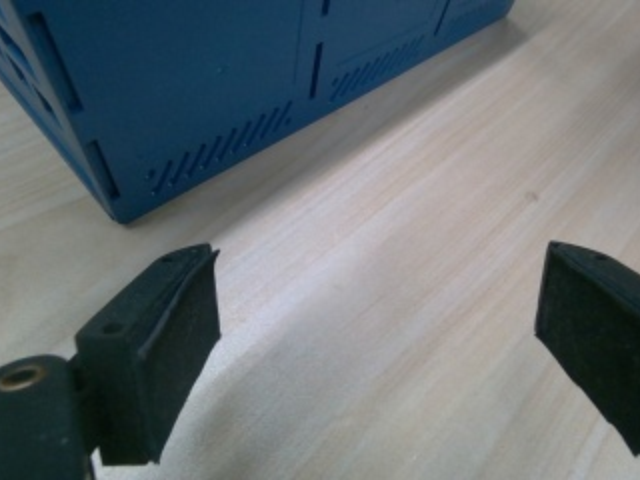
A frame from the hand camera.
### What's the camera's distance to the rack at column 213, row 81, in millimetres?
About 131 millimetres

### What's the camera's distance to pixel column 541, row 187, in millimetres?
About 191 millimetres

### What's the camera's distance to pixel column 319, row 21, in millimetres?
About 143 millimetres

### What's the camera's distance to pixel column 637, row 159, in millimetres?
About 212 millimetres

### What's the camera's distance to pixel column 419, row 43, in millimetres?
About 203 millimetres

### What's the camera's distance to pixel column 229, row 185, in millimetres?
About 166 millimetres

